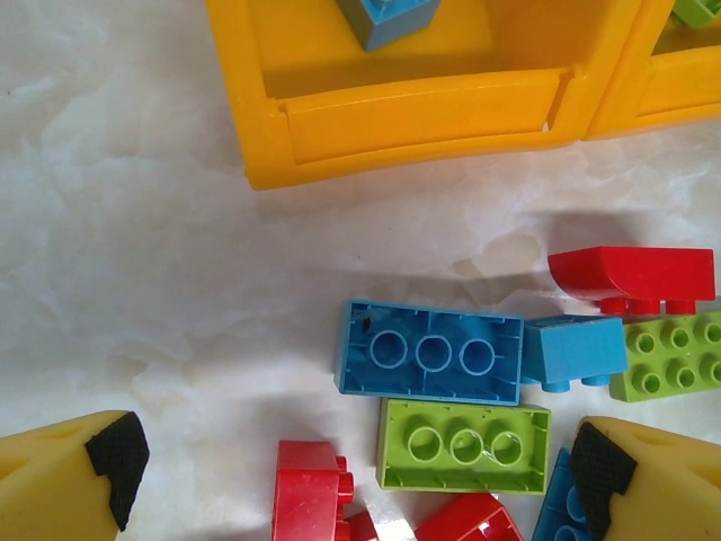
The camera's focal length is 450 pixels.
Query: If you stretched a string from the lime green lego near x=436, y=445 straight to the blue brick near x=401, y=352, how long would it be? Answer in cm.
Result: 4.0
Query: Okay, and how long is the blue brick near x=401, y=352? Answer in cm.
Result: 6.4
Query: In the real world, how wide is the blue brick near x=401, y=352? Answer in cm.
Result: 3.1
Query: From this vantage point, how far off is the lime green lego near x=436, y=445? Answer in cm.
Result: 16.2
